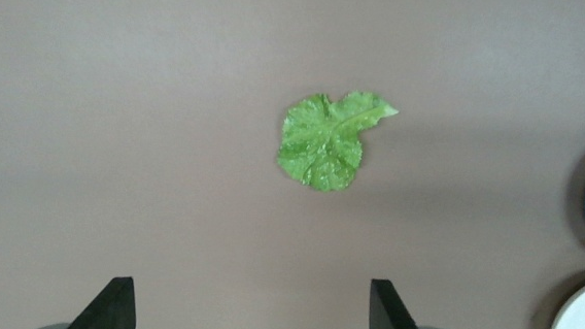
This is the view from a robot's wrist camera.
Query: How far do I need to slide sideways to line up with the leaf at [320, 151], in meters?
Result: 0.069 to the right
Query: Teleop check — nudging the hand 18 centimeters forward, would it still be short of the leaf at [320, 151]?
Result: yes
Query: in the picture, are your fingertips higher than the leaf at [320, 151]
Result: no
